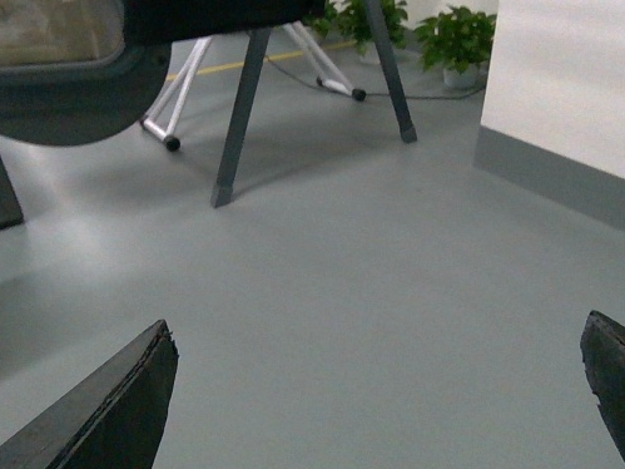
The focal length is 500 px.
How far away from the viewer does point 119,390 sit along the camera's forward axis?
0.264 ft

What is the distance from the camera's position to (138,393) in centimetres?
8.5

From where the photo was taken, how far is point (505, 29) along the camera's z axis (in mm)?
1144

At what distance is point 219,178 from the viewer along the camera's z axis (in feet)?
4.02

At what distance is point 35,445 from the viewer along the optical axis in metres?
0.07

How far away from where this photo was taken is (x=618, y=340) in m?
0.09

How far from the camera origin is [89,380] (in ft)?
0.26

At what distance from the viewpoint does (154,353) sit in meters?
0.09

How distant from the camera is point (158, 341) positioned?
0.09 m
